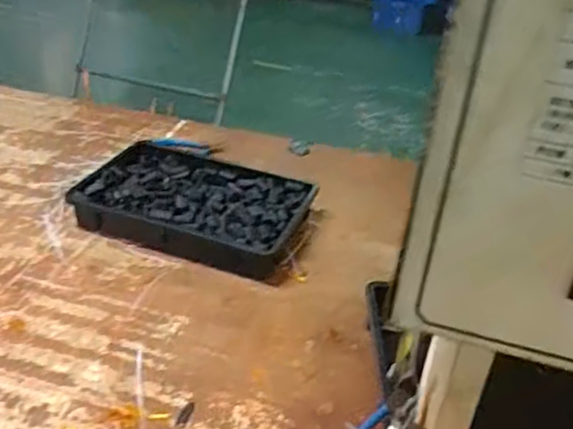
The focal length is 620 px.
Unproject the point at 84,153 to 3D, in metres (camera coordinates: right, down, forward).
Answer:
(-0.401, -0.122, 1.229)

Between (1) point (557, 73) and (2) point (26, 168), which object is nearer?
(1) point (557, 73)

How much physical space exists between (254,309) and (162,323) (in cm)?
13.2

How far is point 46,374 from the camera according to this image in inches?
30.25

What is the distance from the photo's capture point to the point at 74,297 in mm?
882

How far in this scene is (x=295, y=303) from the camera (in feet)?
3.019

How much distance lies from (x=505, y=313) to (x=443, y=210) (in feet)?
0.165

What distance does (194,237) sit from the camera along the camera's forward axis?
962 millimetres

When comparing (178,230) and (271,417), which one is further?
(178,230)

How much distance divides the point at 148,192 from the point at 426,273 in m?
0.849

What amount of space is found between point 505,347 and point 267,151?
1.112m

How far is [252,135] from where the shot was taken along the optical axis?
1355mm

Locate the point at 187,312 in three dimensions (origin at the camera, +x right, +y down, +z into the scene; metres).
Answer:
(-0.142, 0.140, 0.887)

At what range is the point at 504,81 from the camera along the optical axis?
0.640 feet

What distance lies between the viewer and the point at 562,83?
18.9 cm

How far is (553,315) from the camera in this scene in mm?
231

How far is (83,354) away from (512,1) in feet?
2.427

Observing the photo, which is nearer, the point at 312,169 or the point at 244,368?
the point at 244,368

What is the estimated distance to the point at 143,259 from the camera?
971 mm

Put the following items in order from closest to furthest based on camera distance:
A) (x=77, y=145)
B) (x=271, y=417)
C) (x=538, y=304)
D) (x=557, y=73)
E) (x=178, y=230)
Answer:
(x=557, y=73), (x=538, y=304), (x=271, y=417), (x=178, y=230), (x=77, y=145)

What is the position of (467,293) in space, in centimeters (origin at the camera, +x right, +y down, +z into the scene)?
(7.1, 3.1, 24.2)

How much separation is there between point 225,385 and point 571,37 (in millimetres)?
680

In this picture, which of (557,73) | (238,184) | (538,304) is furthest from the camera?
(238,184)
